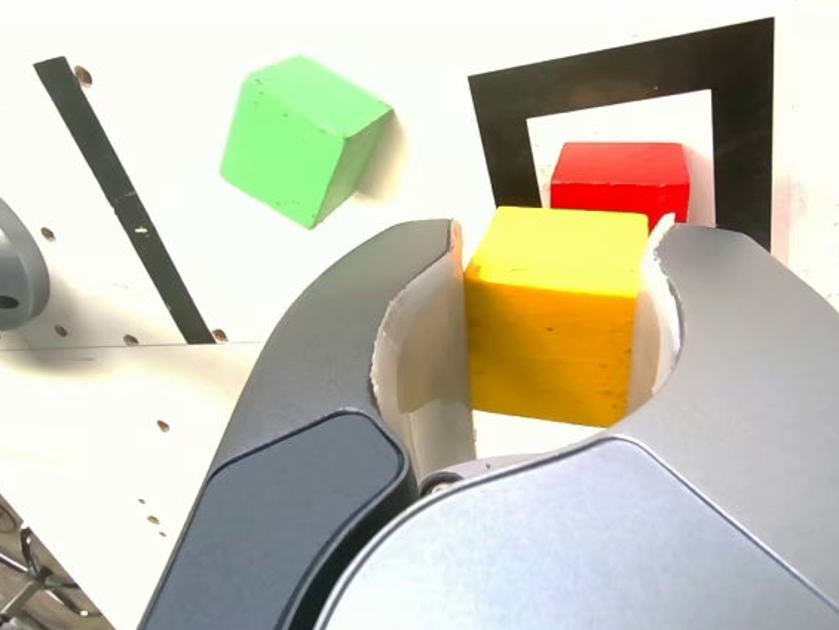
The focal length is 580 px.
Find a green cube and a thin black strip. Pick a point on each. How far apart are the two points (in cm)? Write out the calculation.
Green cube: pixel (299, 138), depth ~ 18.9 cm
Thin black strip: pixel (126, 198), depth ~ 27.5 cm
Offset in the image plane ~ 10.8 cm
Depth offset = 27.5 - 18.9 = 8.6 cm
Distance = sqrt(offset in the image plane**2 + depth offset**2) = sqrt(10.8**2 + 8.6**2) = 13.8 cm
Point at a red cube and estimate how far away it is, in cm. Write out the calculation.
Position in the image: (621, 183)
Edges: (551, 185), (691, 185)
Span in the image = 691 - 551 = 140 px
Actual span ~ 4.0 cm
Distance from the camera = focal length * actual span / span in the image = 580 * 4.0 / 140 = 16.6 cm
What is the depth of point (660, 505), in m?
0.06
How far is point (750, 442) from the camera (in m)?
0.06
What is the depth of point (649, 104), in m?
0.19
